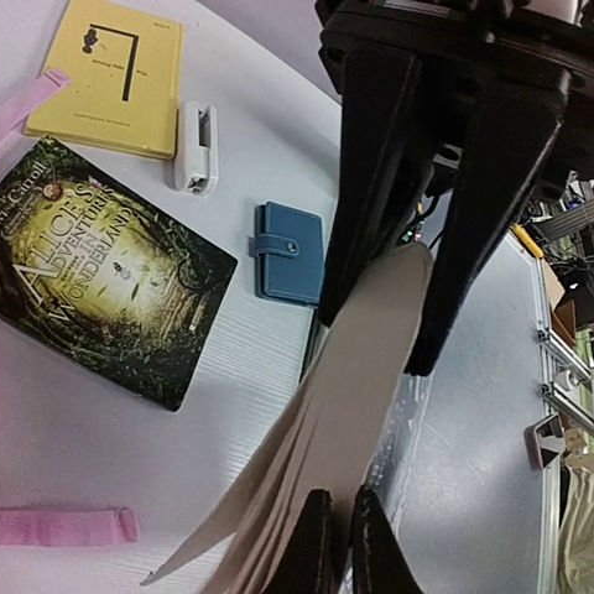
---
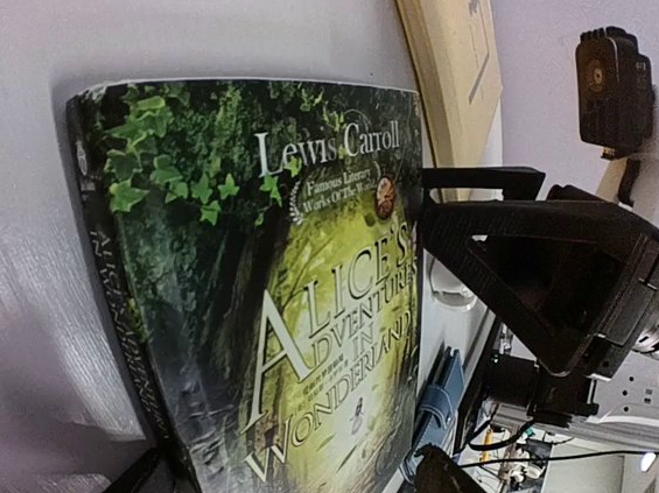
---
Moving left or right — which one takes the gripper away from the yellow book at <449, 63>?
left
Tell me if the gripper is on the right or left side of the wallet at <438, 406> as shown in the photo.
left
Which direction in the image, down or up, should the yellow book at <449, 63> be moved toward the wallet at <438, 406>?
down
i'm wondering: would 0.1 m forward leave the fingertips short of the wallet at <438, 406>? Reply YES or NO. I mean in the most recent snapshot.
YES
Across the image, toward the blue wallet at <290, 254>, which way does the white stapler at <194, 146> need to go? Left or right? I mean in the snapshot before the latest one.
right
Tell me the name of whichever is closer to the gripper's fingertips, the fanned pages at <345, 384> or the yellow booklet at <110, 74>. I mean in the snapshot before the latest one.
the fanned pages
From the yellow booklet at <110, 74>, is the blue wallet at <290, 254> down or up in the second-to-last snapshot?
down
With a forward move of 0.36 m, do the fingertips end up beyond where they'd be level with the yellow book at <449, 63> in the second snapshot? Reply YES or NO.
YES
